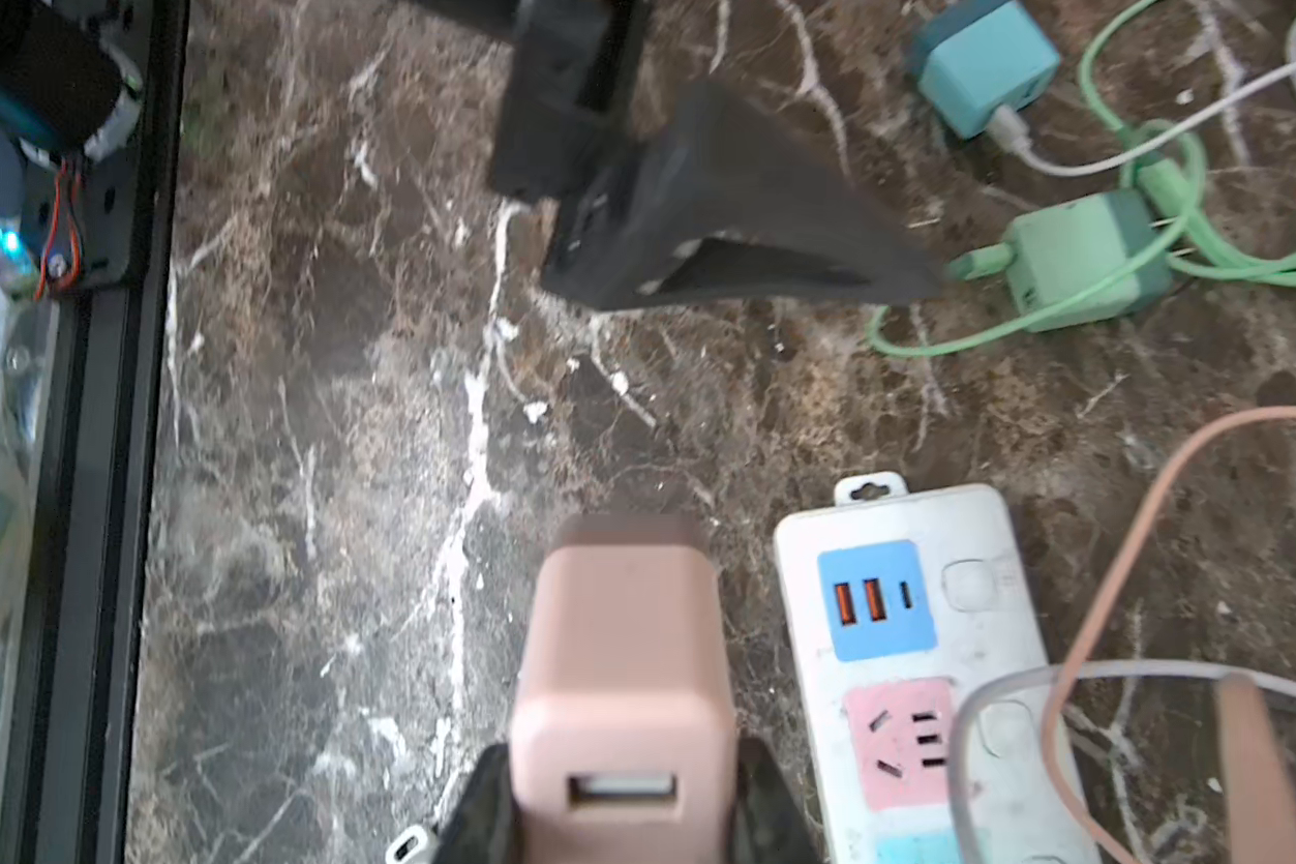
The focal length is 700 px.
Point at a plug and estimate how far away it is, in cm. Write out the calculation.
Location: (982, 55)
Opposite edges: (944, 12), (1016, 108)
Size in the image = sqrt((1016 - 944)**2 + (108 - 12)**2) = 120 px
Real size ~ 4.8 cm
Depth = focal length * real size / size in the image = 700 * 4.8 / 120 = 28.0 cm
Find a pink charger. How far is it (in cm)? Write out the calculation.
Location: (623, 722)
Opposite edges: (510, 743), (735, 747)
Size in the image = sqrt((735 - 510)**2 + (747 - 743)**2) = 225 px
Real size ~ 2.4 cm
Depth = focal length * real size / size in the image = 700 * 2.4 / 225 = 7.5 cm
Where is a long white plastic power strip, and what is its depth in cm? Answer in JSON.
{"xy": [899, 572], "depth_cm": 24.0}
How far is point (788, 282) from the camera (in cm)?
16.0
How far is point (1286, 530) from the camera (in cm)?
24.8
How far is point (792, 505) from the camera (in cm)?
28.0
